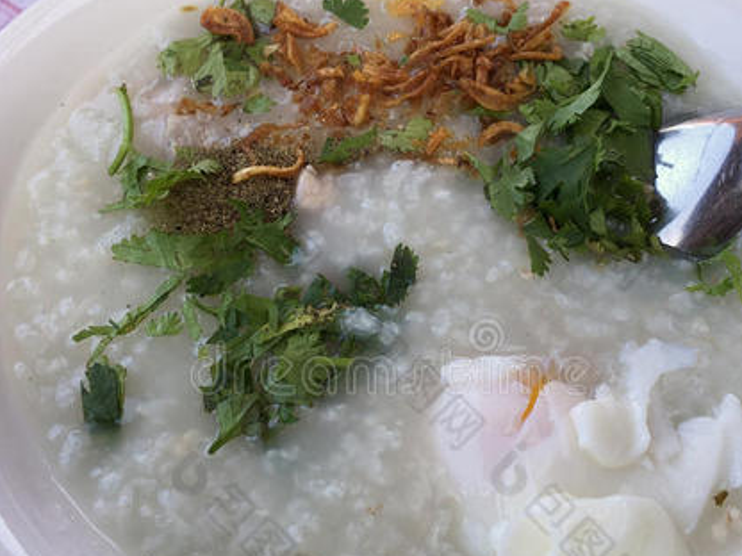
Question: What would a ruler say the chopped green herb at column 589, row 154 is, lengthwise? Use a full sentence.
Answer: The maximum extent of the chopped green herb at column 589, row 154 is roughly 4.9 cm.

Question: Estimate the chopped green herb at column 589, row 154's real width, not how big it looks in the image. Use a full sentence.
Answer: Measured across, the chopped green herb at column 589, row 154 comes to 3.0 cm.

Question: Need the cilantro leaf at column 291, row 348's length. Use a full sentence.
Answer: Based on the photo, the length of the cilantro leaf at column 291, row 348 is estimated at 4.5 cm.

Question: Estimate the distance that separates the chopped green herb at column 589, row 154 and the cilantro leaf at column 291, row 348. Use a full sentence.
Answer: The Euclidean distance from the chopped green herb at column 589, row 154 to the cilantro leaf at column 291, row 348 measures 6.6 cm.

